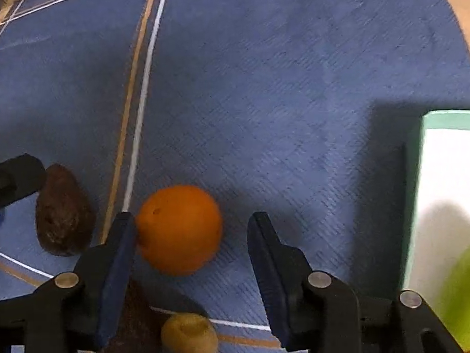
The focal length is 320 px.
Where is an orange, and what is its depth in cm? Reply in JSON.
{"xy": [180, 221], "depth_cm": 12.1}
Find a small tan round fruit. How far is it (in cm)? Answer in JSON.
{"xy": [188, 335], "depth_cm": 11.2}
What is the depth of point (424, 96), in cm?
12.6
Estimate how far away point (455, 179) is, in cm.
10.8
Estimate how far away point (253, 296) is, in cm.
12.5
